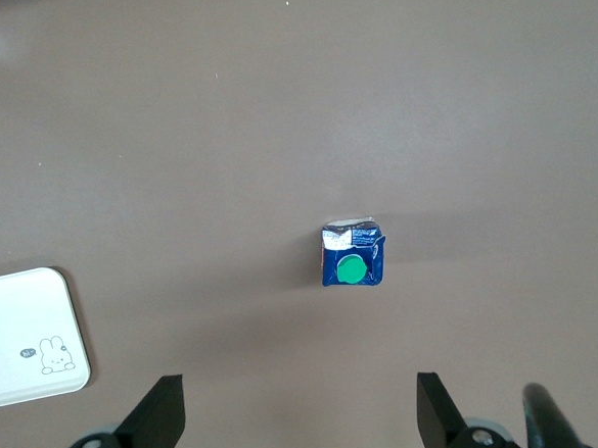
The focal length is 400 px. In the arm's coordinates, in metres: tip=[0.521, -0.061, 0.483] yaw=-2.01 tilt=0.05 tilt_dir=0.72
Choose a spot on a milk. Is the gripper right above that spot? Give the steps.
Milk: pixel (352, 257)
Going straight down, the gripper lands at: (327, 264)
Offset right in the picture ≈ 0.028 m
Offset up in the picture ≈ 0.009 m
Picture right, in the arm's axes = (cos(yaw), sin(yaw)) = (cos(-2.01), sin(-2.01)) = (-0.425, -0.905)
Picture up, in the arm's axes = (-sin(yaw), cos(yaw)) = (0.905, -0.425)
Move = offset right × picture right + offset up × picture up = 0.028 × (-0.425, -0.905) + 0.009 × (0.905, -0.425) = (-0.004, -0.029) m
New position = tip + move = (0.521, -0.061) + (-0.004, -0.029) = (0.517, -0.090) m
Length of the move = √((-0.004)² + (-0.029)²) = 0.029 m
Lined up (within 0.02 m)? 0.029 ≥ 0.02, so no
